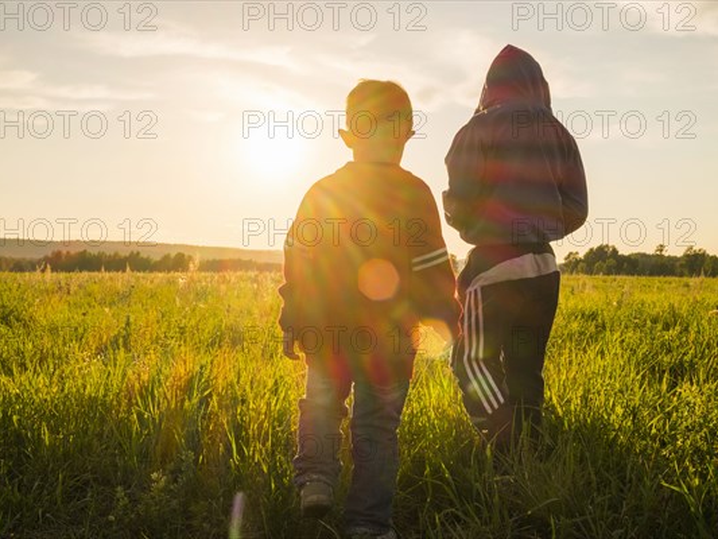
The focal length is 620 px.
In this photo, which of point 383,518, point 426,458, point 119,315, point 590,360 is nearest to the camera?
point 383,518

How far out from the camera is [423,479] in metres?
2.86

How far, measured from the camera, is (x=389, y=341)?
2.73m

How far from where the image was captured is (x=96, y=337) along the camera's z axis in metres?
5.74

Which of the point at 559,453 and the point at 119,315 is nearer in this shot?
the point at 559,453

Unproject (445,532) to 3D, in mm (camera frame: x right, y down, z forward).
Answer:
(378, 1154, 2693)

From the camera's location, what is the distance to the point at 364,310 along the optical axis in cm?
276

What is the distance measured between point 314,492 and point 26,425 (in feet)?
5.82

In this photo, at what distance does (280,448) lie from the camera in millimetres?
3067

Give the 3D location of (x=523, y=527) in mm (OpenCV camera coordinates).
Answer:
(691, 1084, 2573)

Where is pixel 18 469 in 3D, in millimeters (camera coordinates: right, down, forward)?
(-1701, 999, 3122)

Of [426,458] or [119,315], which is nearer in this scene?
[426,458]

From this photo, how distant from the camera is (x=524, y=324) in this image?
330cm

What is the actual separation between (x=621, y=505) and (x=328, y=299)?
1.57 metres

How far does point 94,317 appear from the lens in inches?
276

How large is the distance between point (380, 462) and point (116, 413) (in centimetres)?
173

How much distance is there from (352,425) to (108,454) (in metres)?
1.33

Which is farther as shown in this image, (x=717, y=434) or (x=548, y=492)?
(x=717, y=434)

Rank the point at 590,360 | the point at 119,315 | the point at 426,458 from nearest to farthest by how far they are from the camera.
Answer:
the point at 426,458
the point at 590,360
the point at 119,315

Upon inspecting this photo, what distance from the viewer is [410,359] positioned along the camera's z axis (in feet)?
9.01

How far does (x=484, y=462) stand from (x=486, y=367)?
503 millimetres

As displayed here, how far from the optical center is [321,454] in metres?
2.70

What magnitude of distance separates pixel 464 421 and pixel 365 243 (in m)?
1.27
